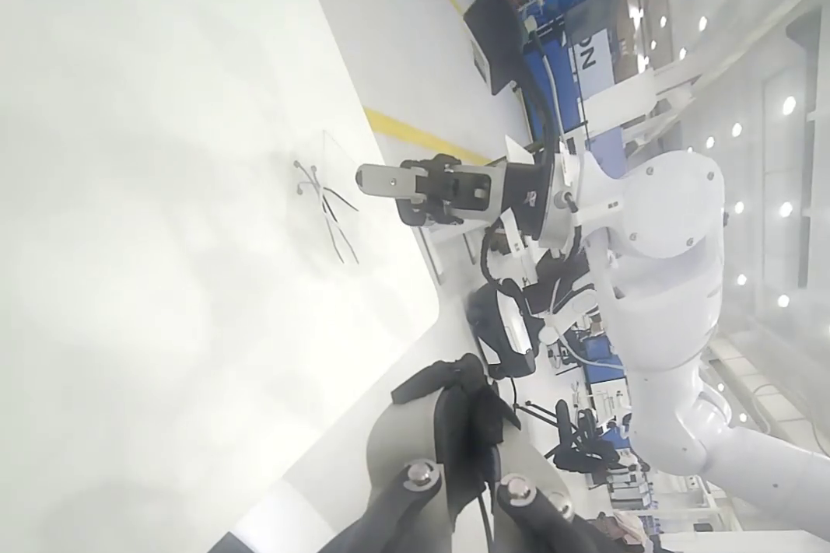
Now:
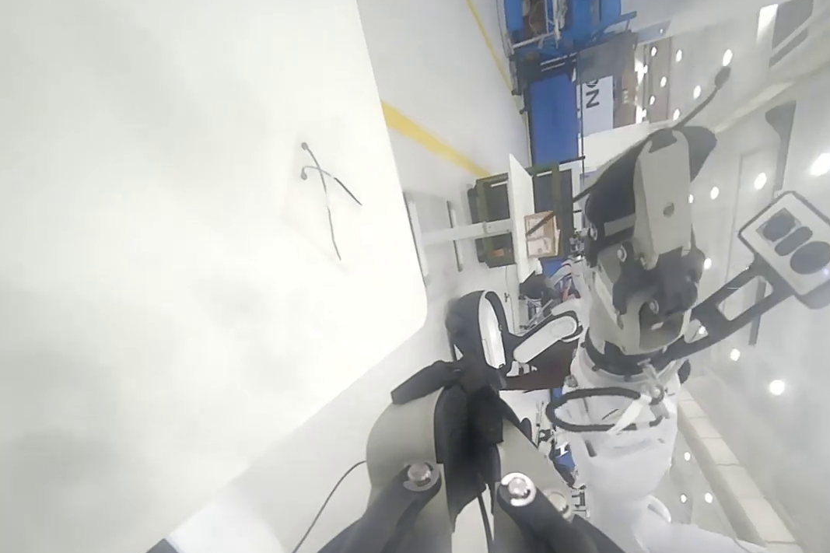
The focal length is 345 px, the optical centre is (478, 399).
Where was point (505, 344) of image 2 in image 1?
[528, 329]
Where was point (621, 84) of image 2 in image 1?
[617, 35]
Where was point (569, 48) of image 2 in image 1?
[555, 11]
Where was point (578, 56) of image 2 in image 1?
[565, 17]
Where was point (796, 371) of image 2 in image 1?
out of view
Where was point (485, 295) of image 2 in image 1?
[501, 283]
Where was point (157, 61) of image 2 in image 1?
[159, 116]
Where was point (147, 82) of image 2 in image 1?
[154, 136]
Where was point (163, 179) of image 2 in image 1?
[179, 216]
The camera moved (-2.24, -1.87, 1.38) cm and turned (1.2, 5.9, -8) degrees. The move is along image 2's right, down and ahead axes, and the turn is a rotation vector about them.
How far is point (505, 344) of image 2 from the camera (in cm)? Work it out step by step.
Same point in image 1: (528, 329)
Lens distortion: small
With the camera's turn undone = (528, 329) rotated by (-1.2, -5.9, 8) degrees = (501, 342)
Shift in x = 501 - 505 = -4 px, too small to triangulate
Depth: about 255.2 cm
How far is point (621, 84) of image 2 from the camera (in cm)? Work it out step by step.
Same point in image 1: (617, 35)
Lens distortion: small
With the camera's turn undone = (617, 35) rotated by (-1.2, -5.9, 8) degrees = (620, 83)
Shift in x = 620 - 621 = -1 px, too small to triangulate
Depth: about 486.0 cm
